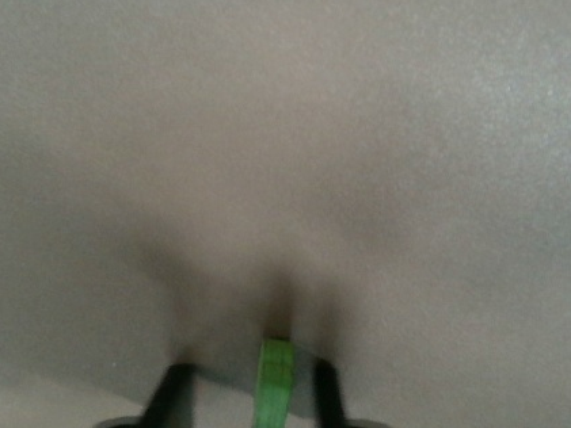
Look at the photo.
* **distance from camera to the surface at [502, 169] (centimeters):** 13
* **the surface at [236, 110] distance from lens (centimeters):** 13
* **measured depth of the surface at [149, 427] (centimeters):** 12
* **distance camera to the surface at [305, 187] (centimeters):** 14
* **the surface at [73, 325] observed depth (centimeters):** 15
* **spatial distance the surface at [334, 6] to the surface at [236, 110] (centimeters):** 3
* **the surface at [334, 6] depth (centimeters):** 12
